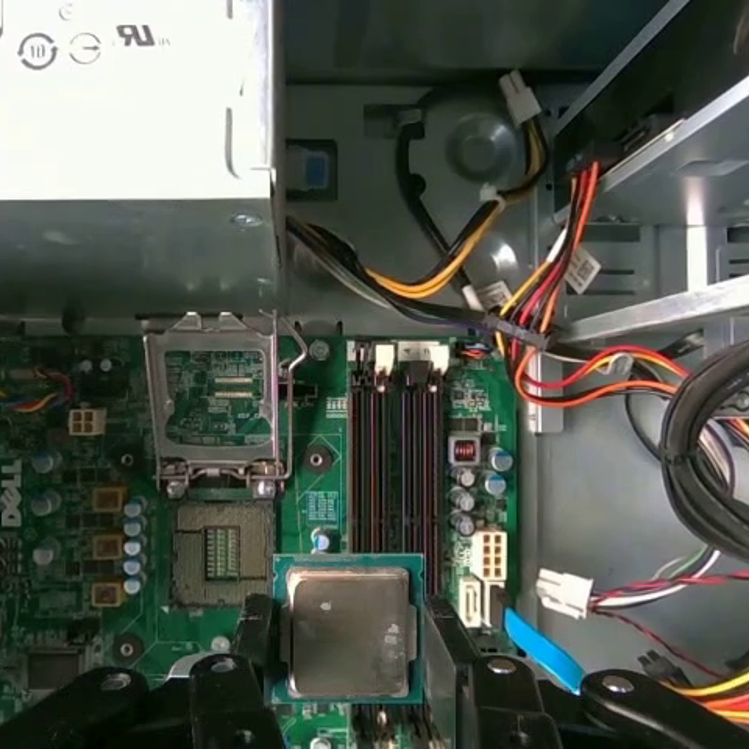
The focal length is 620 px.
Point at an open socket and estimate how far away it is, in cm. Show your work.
Pixel: (217, 553)
Opposite edges: (220, 606), (224, 501)
Size in the image = √((224 - 220)² + (606 - 501)²) = 105 px
Real size ≈ 4.1 cm
Distance = focal length · real size / size in the image = 620 · 4.1 / 105 = 24.2 cm
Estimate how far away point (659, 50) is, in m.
0.18
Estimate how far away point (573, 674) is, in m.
0.19
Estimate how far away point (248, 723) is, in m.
0.08
